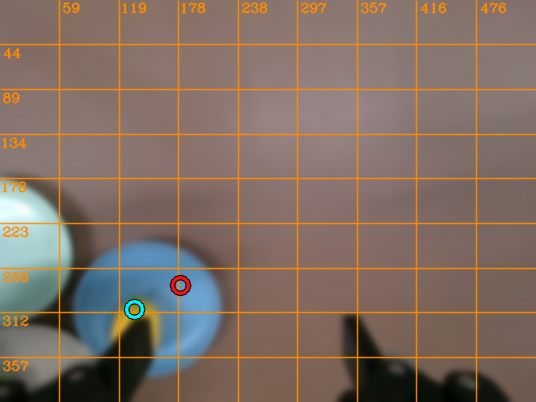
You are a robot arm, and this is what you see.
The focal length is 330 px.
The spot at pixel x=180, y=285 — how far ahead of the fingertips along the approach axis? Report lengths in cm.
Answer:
29.2 cm.
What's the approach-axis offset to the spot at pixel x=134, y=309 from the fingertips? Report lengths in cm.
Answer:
25.4 cm.
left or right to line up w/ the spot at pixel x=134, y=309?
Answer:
Left.
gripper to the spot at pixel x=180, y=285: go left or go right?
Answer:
Left.
